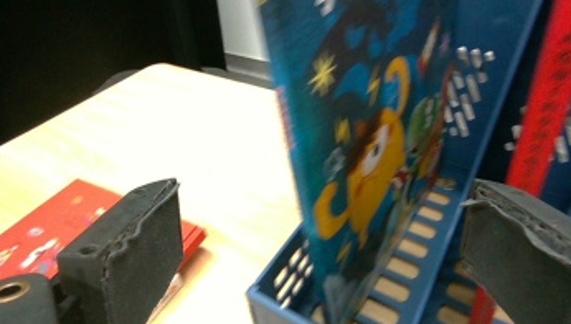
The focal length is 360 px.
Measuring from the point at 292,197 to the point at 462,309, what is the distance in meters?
0.182

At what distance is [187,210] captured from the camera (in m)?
0.369

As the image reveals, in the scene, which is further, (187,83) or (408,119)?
(187,83)

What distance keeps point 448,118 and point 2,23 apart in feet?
4.846

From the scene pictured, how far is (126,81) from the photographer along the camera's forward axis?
60.4 centimetres

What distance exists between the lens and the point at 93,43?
1.523 metres

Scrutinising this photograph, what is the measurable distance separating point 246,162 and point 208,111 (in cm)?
13.4

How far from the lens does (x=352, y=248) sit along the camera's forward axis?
0.225 meters

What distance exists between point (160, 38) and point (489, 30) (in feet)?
5.178

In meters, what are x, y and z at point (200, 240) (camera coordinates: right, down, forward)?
(-0.075, 0.069, 0.314)

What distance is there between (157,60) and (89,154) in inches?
54.04

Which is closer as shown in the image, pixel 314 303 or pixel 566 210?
pixel 314 303

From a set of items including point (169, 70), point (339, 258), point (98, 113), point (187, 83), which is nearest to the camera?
point (339, 258)

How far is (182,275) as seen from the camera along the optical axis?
1.014ft

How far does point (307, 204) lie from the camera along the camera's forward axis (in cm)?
17.0

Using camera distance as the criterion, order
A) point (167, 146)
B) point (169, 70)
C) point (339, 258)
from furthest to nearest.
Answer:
point (169, 70)
point (167, 146)
point (339, 258)

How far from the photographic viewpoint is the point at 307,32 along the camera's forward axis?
13.8 centimetres

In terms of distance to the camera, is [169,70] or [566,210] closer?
[566,210]

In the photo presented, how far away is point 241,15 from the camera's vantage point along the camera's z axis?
176.1 centimetres

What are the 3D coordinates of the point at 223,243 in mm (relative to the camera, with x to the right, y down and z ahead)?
(-58, 76, 333)

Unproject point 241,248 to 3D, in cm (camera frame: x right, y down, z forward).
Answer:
(-4.0, 8.0, 32.7)

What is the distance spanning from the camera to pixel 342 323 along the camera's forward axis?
245 mm

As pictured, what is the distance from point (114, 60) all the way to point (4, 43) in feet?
1.435
